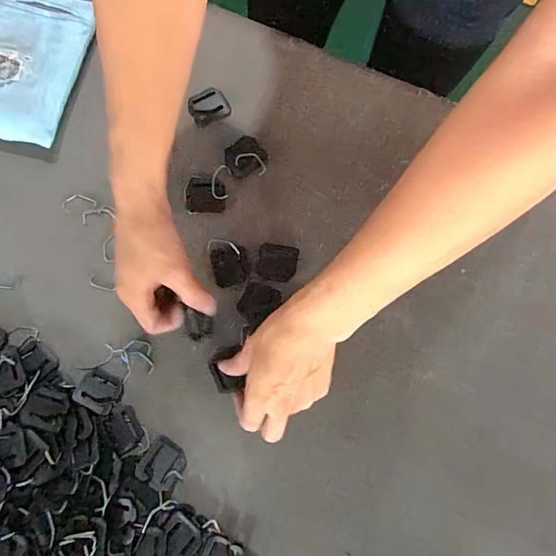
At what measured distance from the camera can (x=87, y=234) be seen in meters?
0.42

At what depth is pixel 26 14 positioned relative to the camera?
17.08 inches

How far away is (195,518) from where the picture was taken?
0.37m

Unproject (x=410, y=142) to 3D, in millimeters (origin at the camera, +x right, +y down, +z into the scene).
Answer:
(134, -138, 434)

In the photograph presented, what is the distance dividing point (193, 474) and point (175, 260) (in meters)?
0.20

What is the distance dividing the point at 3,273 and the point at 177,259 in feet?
0.71

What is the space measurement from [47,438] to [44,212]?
21.4 cm

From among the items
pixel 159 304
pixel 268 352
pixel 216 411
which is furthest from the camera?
pixel 216 411

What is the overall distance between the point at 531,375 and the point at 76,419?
0.41 meters

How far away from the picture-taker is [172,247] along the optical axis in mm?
319

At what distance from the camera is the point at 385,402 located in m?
0.40

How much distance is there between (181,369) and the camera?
0.40 meters

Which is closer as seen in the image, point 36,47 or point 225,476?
point 225,476

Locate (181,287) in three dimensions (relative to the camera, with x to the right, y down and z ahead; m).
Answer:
(-0.075, 0.008, 0.330)

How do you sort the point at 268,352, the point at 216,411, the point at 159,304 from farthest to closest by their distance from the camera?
the point at 216,411 → the point at 159,304 → the point at 268,352

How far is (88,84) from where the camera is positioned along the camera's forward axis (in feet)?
1.48

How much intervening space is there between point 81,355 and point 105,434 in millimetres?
76

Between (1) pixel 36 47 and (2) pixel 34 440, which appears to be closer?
(2) pixel 34 440

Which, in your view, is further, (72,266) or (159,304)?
(72,266)

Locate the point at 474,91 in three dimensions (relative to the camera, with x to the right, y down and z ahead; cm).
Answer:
(10.6, -10.1, 23.1)

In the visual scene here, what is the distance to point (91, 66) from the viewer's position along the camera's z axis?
1.480ft

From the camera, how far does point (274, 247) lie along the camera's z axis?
416 mm

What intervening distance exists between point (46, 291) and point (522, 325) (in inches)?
17.88
